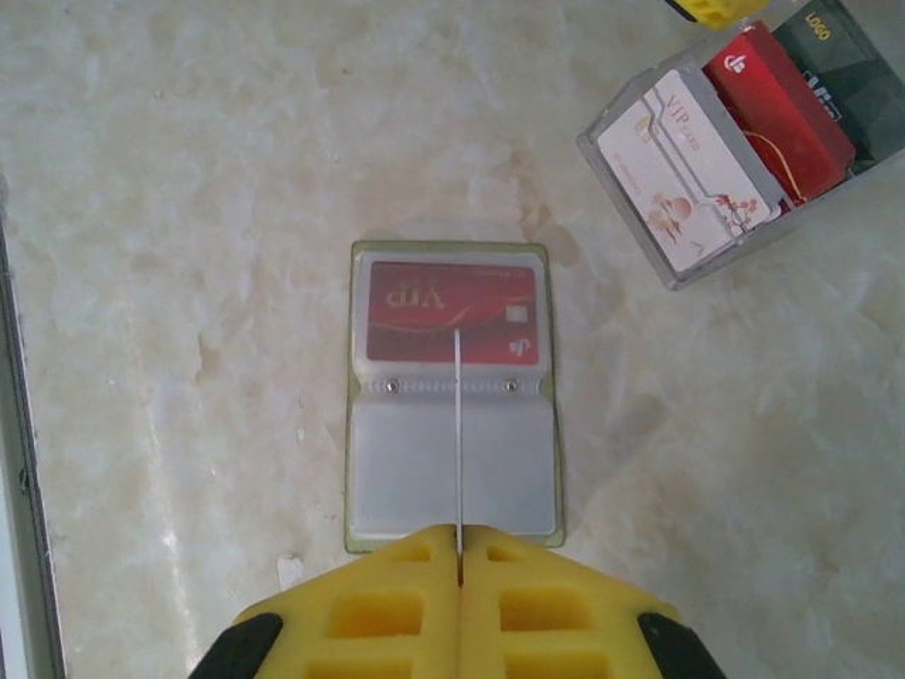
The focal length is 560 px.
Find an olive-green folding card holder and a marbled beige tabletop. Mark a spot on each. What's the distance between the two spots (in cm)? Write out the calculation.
Olive-green folding card holder: pixel (410, 481), depth ≈ 26.4 cm
Marbled beige tabletop: pixel (184, 283), depth ≈ 28.7 cm
Gap in the image plane ≈ 15.3 cm
Depth gap = 28.7 − 26.4 = 2.3 cm
Distance = √(gap in the image plane² + depth gap²) = √(15.3² + 2.3²) = 15.5 cm
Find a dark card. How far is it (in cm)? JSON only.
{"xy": [849, 58], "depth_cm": 26.9}
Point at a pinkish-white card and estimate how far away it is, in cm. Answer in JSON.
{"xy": [686, 178], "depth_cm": 28.6}
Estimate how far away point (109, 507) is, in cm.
25.8
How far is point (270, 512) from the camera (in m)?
0.264
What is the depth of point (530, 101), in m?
0.331
